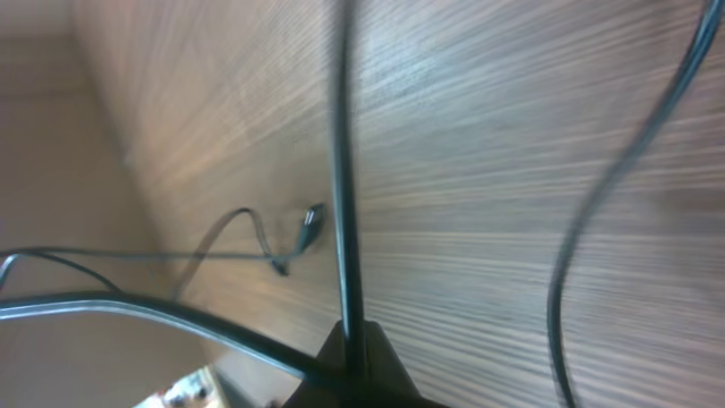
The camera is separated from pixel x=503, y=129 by 13.3 cm.
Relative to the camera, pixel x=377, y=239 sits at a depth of 21.2 cm.
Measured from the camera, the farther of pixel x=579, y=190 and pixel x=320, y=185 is pixel x=320, y=185.
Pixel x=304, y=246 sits 28.1 cm from the camera.
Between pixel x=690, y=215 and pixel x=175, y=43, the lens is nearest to pixel x=690, y=215.
